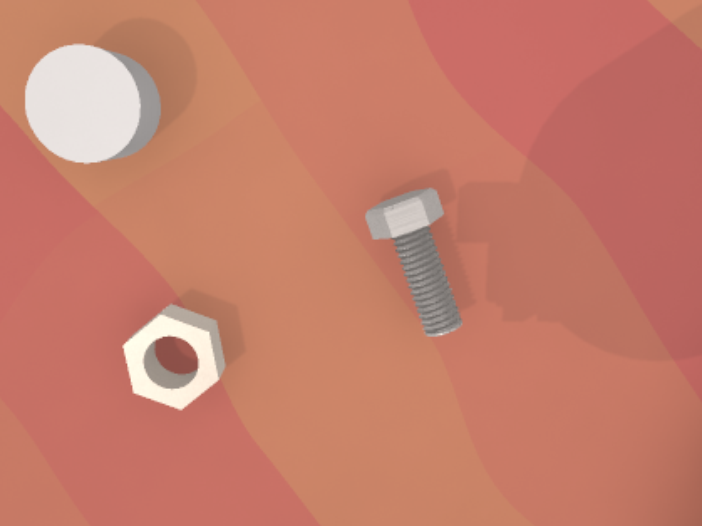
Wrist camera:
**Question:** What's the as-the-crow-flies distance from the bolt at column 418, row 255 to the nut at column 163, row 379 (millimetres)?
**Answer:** About 85 millimetres

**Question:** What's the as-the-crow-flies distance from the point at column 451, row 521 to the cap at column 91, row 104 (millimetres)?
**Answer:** About 167 millimetres

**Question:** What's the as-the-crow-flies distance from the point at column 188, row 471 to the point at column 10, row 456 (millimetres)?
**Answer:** About 57 millimetres

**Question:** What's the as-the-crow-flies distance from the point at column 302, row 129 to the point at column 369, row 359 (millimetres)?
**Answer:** About 73 millimetres

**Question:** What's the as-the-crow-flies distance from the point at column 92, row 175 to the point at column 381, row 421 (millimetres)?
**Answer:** About 116 millimetres

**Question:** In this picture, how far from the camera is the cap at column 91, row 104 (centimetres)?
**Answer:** About 20.6 centimetres

